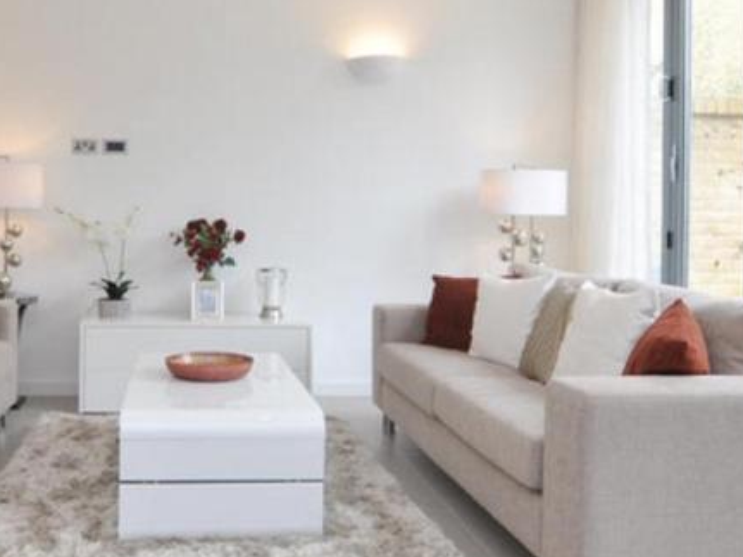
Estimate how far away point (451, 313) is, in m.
4.20
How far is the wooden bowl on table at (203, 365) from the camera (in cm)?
328.7
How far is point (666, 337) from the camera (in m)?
2.56
